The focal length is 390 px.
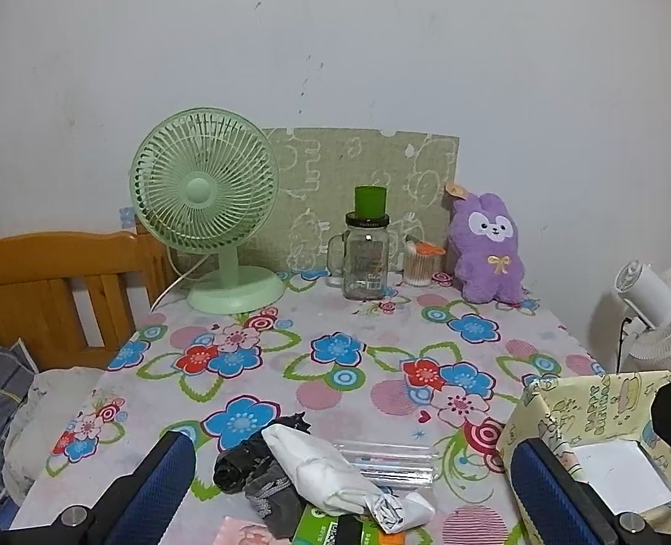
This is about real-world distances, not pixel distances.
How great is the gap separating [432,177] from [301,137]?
0.258 m

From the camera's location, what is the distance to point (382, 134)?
0.687m

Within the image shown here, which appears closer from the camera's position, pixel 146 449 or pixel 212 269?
pixel 146 449

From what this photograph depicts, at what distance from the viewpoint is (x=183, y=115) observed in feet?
1.495

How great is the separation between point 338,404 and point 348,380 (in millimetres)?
45

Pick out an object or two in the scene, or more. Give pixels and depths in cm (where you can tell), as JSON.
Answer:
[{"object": "clear plastic case", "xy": [392, 461]}, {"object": "pink packet", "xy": [251, 539], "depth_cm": 23.9}, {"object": "fan", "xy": [207, 207], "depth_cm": 49.5}, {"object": "white rolled cloth", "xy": [329, 473], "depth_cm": 22.5}]

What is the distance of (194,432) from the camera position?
35.1cm

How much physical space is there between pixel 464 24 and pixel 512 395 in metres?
0.661

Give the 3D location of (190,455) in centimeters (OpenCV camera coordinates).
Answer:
(-4.5, 5.4, 10.1)

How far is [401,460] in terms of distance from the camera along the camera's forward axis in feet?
0.982

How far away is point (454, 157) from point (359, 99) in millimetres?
212

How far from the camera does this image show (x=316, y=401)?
1.329 ft

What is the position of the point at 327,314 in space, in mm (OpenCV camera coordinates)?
(-12, 66, 597)

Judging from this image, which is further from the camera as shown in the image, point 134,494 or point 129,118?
point 129,118

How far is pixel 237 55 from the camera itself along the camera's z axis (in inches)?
24.38

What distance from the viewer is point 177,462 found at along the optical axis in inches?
3.64

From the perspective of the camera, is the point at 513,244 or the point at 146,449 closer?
the point at 146,449

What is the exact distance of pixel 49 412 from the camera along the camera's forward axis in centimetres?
45.5
